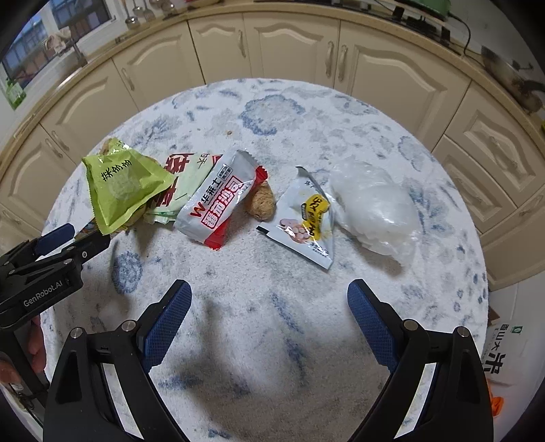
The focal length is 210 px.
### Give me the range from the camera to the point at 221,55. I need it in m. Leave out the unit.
0.758

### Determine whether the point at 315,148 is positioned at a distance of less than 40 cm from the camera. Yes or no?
Yes

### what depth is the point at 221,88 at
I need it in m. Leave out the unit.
0.248

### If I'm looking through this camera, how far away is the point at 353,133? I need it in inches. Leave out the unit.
7.5

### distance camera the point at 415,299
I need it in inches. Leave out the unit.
4.7

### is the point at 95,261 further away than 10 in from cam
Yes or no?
No

